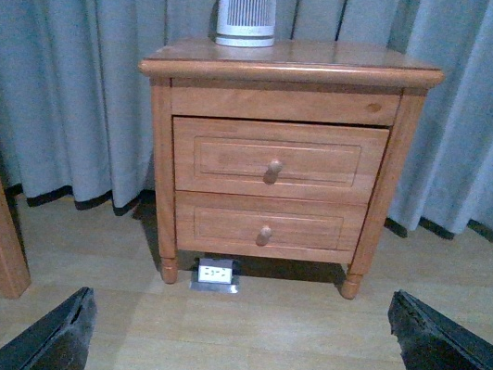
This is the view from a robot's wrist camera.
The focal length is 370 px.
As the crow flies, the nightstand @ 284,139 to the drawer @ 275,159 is 0.038 meters.
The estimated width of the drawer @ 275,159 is 0.134 meters.
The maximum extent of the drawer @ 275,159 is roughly 0.354 meters.
